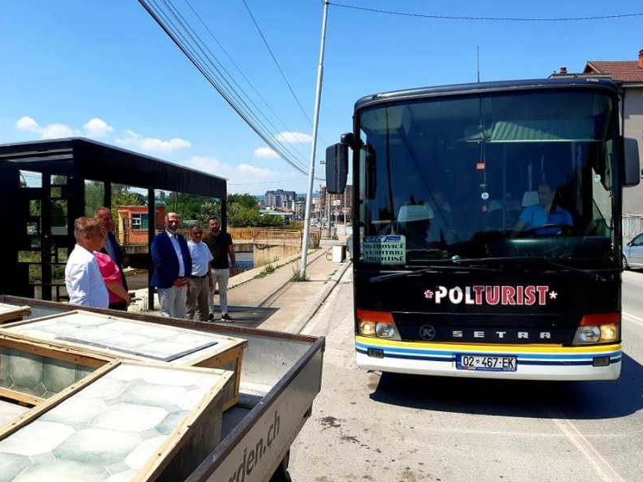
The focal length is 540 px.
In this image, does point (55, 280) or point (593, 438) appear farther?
point (55, 280)

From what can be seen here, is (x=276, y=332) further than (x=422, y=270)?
No

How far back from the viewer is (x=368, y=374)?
21.3 ft

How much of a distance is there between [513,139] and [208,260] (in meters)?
5.28

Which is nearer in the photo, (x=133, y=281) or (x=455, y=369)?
(x=455, y=369)

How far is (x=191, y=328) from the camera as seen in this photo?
3539 mm

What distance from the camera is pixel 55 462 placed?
1777 mm

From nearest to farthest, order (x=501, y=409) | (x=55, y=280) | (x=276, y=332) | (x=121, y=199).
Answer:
1. (x=276, y=332)
2. (x=501, y=409)
3. (x=55, y=280)
4. (x=121, y=199)

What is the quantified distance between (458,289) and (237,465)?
134 inches

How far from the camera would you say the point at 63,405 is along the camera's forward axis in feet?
7.06

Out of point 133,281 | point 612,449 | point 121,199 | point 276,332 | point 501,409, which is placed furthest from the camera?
point 121,199

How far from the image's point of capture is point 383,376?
6348mm

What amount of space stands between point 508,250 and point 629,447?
1839mm

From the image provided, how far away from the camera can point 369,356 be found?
5.22 metres

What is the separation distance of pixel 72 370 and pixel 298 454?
82.3 inches

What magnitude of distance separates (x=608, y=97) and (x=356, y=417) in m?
3.73

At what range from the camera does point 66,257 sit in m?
8.12

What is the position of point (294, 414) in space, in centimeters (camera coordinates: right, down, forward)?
(-14, 86, 267)

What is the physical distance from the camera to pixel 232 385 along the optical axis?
9.33 ft

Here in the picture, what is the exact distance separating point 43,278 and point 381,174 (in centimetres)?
570

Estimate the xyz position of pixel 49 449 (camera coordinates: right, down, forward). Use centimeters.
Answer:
(-94, 72, 185)

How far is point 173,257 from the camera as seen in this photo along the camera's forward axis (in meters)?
7.09

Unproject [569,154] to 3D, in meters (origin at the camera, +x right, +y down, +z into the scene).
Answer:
(2.28, -0.79, 4.94)
